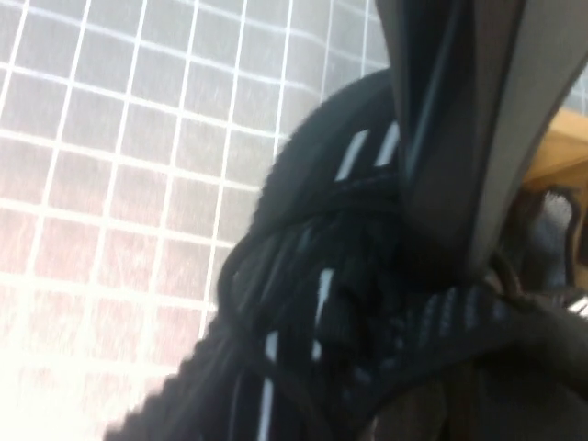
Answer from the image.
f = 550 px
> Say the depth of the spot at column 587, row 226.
Close to 0.438 m.
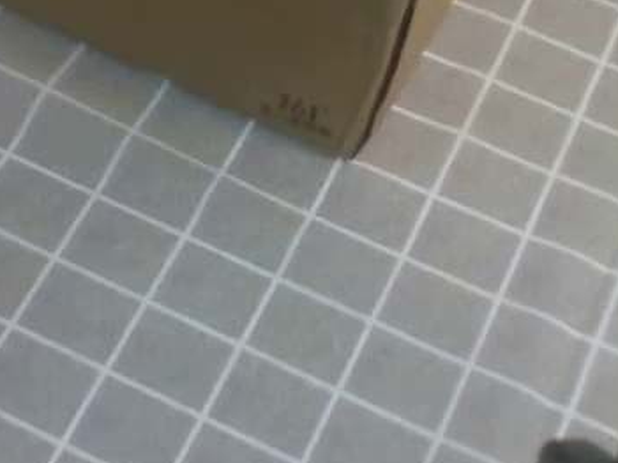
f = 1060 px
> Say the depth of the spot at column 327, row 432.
Close to 0.461 m.
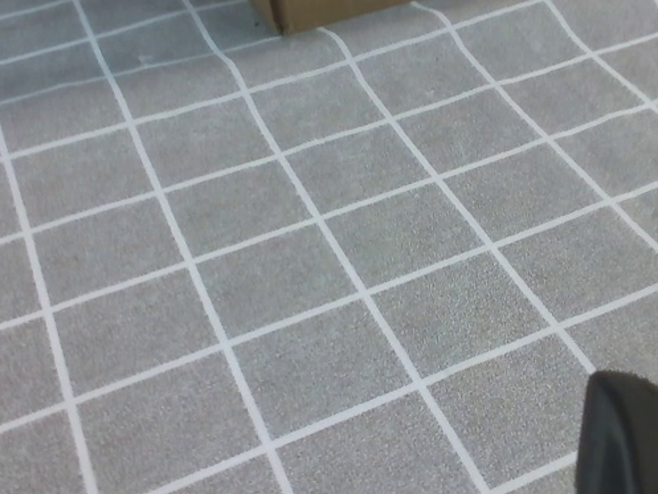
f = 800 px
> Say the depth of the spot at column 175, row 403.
Close to 0.243 m.
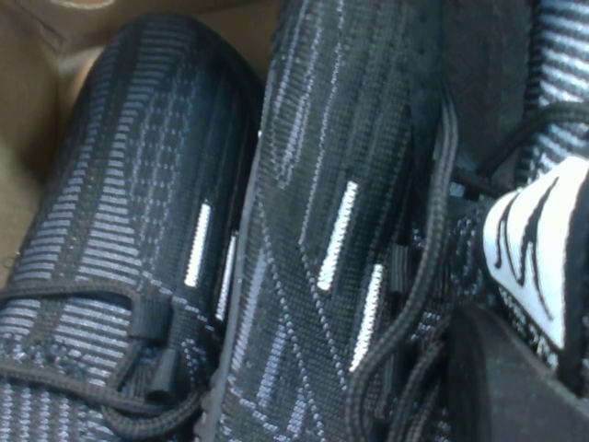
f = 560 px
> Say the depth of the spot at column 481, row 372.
Close to 0.080 m.
